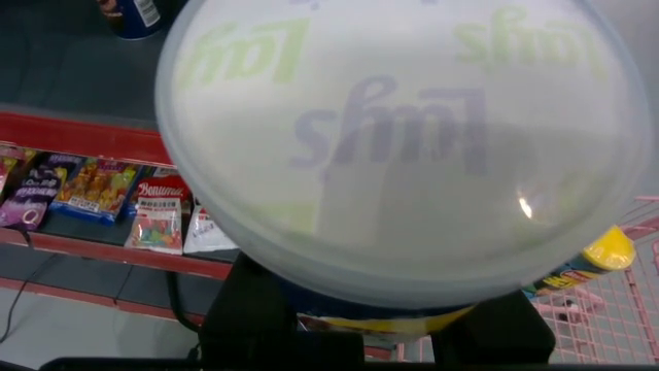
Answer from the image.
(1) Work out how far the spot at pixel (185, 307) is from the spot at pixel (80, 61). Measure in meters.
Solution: about 0.854 m
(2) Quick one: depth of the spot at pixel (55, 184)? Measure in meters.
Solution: about 0.796 m
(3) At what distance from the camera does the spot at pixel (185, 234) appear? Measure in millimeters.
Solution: about 738 mm
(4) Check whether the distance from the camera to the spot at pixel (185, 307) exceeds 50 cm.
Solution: yes
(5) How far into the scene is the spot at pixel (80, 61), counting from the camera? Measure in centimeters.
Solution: about 41.2 cm
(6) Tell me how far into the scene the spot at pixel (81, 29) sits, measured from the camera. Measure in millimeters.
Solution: about 450 mm
